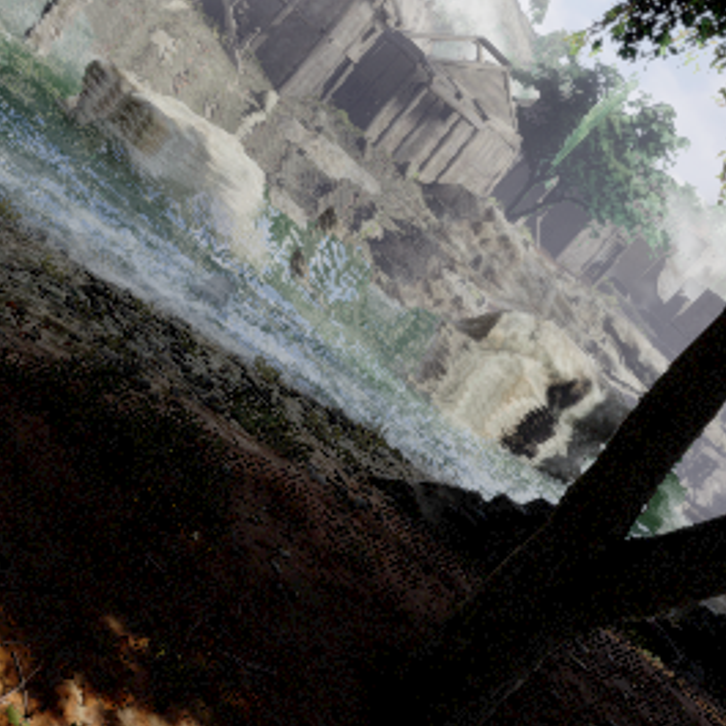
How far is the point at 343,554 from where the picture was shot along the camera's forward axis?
693cm

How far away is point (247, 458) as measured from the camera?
763 cm

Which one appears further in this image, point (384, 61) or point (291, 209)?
point (384, 61)

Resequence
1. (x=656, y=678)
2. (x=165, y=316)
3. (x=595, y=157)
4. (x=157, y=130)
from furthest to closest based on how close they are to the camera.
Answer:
1. (x=595, y=157)
2. (x=157, y=130)
3. (x=165, y=316)
4. (x=656, y=678)

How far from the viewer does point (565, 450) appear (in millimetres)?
29015

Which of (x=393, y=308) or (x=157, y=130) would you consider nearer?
(x=157, y=130)

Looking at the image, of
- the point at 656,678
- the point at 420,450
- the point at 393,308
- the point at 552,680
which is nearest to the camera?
the point at 552,680

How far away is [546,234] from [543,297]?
801 inches

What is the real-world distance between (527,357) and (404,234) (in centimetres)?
1497

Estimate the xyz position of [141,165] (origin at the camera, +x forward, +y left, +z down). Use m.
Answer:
(19.81, 5.17, -4.61)

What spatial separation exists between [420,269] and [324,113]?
29.9 ft

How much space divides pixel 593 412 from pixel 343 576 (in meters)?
21.8

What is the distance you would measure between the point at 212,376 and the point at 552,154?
163ft

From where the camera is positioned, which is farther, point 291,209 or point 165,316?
point 291,209

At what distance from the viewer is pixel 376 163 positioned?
43.4 meters

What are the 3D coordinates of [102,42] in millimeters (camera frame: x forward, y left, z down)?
(28042, 8884, -10858)

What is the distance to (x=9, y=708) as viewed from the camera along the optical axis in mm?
3673

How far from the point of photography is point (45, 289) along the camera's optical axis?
865cm

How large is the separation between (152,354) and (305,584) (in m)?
3.71

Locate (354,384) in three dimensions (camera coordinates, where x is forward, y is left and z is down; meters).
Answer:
(17.25, 0.16, 0.29)

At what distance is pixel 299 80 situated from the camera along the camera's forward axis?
3925 centimetres

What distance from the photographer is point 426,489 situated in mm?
10398

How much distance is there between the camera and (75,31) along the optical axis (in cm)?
2475
